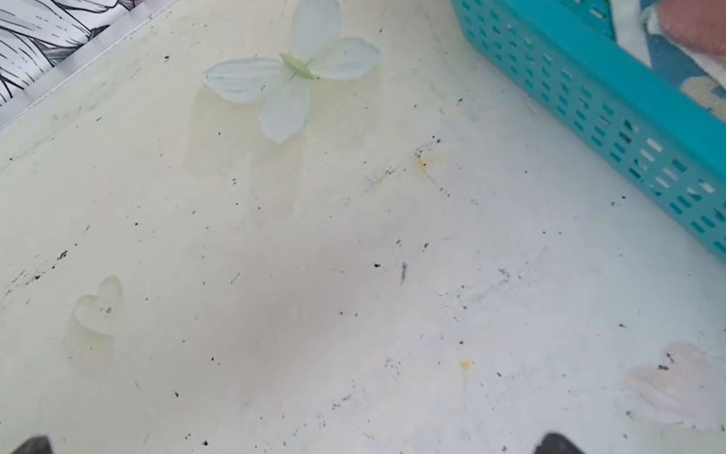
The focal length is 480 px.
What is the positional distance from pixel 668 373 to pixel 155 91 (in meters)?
0.33

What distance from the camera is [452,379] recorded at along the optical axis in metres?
0.25

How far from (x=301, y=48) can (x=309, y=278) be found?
14.5cm

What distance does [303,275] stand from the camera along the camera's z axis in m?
0.27

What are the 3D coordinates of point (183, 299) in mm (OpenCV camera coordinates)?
(-106, 39, 275)

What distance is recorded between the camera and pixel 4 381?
0.27m

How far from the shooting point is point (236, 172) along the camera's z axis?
0.965ft

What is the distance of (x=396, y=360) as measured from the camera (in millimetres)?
252

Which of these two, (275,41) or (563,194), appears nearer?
(563,194)

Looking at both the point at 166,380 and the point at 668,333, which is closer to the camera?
the point at 668,333

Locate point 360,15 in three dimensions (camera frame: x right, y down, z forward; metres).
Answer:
(-0.003, -0.132, 0.315)

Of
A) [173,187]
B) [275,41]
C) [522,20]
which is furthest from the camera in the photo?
[275,41]

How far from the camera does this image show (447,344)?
25.1cm

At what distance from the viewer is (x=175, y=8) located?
1.120 feet

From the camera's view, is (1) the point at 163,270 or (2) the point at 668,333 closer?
(2) the point at 668,333

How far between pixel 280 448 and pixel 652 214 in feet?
0.69

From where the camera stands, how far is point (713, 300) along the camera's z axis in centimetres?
24.3

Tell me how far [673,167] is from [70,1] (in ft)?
1.30

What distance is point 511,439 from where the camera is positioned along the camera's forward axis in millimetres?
236

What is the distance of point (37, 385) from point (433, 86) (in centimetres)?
28.9

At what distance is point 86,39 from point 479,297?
1.170 ft

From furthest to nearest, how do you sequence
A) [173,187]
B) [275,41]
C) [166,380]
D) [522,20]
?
[275,41], [173,187], [166,380], [522,20]

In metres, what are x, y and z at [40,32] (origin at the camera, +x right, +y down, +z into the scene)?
(-0.252, -0.142, 0.340)
